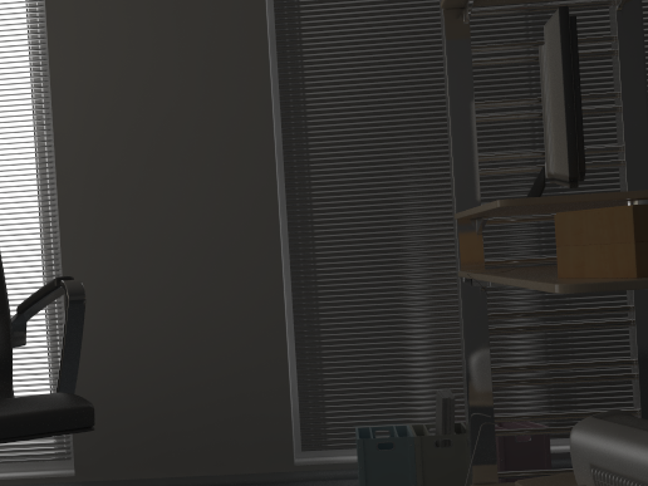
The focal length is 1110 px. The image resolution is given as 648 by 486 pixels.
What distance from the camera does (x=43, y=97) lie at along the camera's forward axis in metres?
4.06

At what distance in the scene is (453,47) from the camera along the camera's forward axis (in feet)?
10.3

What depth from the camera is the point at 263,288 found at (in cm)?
399

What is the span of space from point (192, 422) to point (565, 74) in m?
2.07

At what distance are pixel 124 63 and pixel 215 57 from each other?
330 mm

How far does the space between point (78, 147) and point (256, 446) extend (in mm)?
1258

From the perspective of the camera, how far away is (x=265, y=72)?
3.99m

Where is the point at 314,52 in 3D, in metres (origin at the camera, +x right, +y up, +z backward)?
(-0.04, 0.69, -4.07)

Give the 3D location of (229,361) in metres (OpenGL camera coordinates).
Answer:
(-0.34, -0.42, -3.99)

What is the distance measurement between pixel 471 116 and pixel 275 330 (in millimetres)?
1230

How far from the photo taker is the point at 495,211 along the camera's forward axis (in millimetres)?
2574

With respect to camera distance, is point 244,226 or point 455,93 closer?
point 455,93

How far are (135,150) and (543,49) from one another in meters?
1.87

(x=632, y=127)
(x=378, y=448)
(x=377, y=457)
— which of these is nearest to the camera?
(x=632, y=127)

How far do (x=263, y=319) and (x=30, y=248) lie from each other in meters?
0.95

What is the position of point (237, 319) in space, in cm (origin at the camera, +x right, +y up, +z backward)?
(-31, -28, -399)

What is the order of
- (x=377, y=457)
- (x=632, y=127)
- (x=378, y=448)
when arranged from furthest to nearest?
(x=378, y=448)
(x=377, y=457)
(x=632, y=127)

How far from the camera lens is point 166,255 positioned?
399 cm

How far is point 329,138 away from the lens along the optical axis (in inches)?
160

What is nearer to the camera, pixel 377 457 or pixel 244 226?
pixel 377 457

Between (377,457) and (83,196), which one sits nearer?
(377,457)

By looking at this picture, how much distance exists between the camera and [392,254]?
4.06 metres

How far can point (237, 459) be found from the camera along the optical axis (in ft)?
13.1
